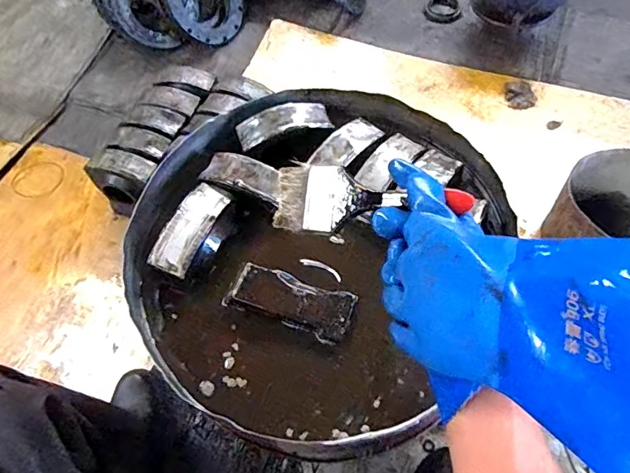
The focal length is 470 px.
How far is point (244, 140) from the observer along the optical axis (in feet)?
2.583

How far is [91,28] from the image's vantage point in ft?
5.071

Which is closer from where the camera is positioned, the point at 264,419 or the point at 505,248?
the point at 505,248

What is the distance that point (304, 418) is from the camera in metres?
0.605

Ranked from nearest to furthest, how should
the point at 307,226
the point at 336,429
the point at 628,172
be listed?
1. the point at 307,226
2. the point at 336,429
3. the point at 628,172

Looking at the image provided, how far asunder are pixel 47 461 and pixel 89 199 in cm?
85.5

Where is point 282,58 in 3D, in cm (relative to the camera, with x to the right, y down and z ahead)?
(-9.6, -55.1, 146.2)

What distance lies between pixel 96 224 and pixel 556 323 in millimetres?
1154

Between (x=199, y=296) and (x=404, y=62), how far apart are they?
42.60 inches

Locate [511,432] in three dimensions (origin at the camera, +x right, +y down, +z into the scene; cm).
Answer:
(14.1, 14.0, 32.6)

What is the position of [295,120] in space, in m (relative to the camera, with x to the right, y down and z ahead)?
(-0.030, -0.195, 0.790)

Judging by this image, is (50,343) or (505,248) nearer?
(505,248)

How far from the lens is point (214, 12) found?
1.474 metres

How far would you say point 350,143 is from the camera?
764mm

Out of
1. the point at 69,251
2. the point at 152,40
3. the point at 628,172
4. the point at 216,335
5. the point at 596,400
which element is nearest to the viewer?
the point at 596,400

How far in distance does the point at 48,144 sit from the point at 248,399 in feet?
3.429

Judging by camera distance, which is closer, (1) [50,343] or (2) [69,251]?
(1) [50,343]

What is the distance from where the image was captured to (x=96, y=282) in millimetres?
1111

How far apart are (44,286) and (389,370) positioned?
0.876 meters

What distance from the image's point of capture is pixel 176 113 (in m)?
1.144

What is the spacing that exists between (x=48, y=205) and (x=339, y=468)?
0.951m

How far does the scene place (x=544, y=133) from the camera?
1280 millimetres

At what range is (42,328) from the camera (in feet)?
3.456
